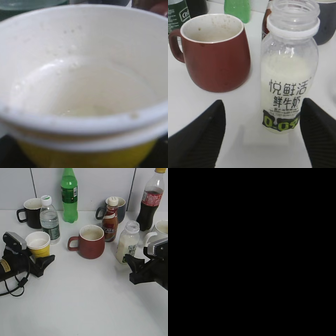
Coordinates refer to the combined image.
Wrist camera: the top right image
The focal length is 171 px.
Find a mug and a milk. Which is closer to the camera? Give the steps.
Mug: pixel (214, 52), depth ≈ 19.6 cm
Milk: pixel (289, 73), depth ≈ 13.7 cm
Depths: 13.7 < 19.6
Closer to the camera: milk
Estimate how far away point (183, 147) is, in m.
0.070
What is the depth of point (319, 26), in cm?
31.0
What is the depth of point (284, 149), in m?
0.185
